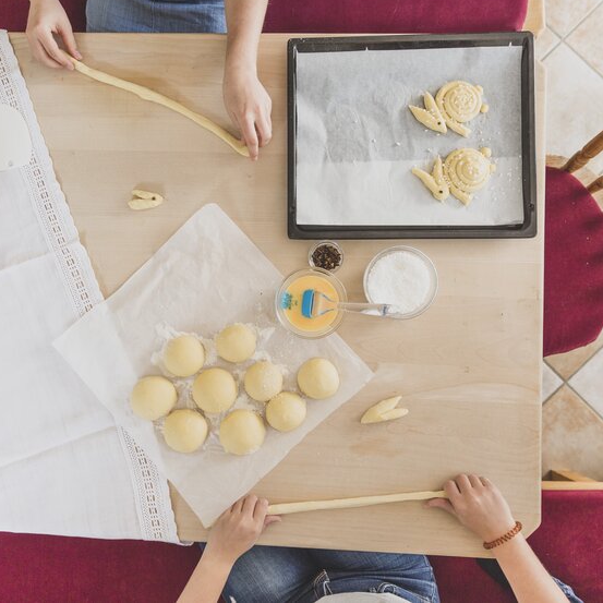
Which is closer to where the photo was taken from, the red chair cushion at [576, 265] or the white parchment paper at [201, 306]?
the white parchment paper
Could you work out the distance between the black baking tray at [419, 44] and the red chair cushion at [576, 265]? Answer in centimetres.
62.5 cm
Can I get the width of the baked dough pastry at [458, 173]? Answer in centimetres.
9.8 cm
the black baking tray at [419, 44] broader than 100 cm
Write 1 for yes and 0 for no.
0
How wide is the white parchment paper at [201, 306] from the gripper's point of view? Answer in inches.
18.4 in
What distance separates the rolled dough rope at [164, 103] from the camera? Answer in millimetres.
1345 mm
